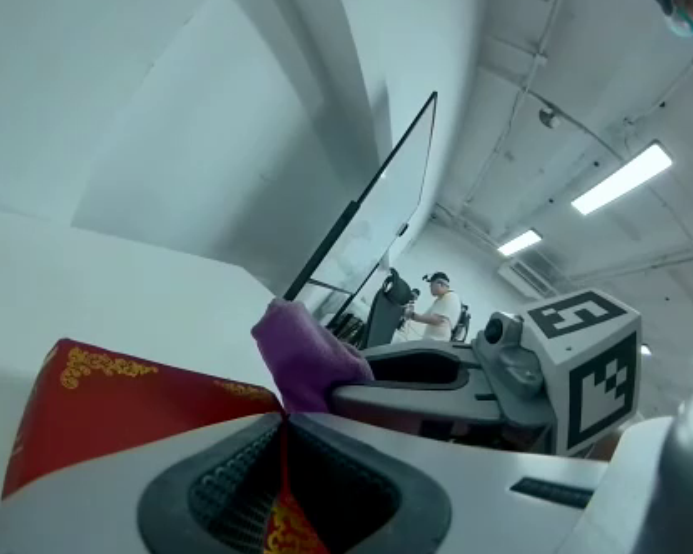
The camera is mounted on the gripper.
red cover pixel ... (126, 392)
